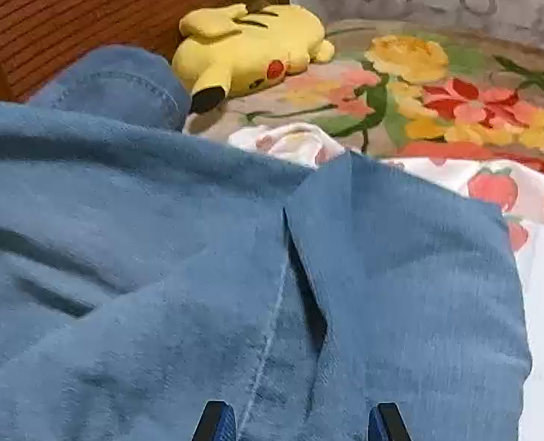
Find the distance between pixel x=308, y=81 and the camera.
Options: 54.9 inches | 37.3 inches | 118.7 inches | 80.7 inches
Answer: 37.3 inches
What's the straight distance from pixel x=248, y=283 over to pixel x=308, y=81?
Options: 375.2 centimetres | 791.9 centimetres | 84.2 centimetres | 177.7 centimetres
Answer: 84.2 centimetres
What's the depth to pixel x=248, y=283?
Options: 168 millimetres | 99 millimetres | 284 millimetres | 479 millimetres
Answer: 168 millimetres
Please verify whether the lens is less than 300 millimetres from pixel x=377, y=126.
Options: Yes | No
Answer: No
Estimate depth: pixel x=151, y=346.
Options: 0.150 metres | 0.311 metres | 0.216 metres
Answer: 0.150 metres
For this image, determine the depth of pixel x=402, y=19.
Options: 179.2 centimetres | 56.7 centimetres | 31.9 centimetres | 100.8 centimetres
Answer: 179.2 centimetres
